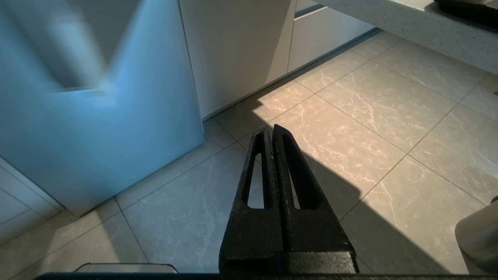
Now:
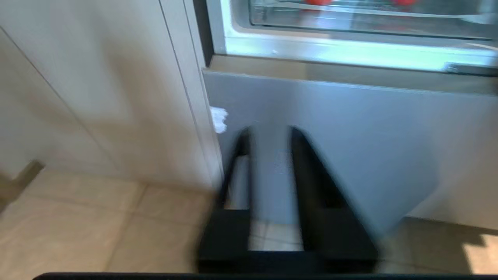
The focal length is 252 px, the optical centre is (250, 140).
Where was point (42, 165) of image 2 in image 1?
out of view
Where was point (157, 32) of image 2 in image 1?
out of view
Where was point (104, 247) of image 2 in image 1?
out of view
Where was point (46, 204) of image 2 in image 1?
out of view
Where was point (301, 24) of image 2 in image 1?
out of view
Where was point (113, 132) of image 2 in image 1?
out of view
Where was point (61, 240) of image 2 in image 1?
out of view
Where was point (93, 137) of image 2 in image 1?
out of view
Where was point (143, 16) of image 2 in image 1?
out of view
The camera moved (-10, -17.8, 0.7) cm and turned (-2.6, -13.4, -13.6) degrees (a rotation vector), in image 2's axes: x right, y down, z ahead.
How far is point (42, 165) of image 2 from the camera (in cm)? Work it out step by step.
Match in image 1: out of view, so can't triangulate
Depth by eye ≈ 128.9 cm
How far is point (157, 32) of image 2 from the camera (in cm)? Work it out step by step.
Match in image 1: out of view, so can't triangulate
Depth by eye ≈ 54.8 cm
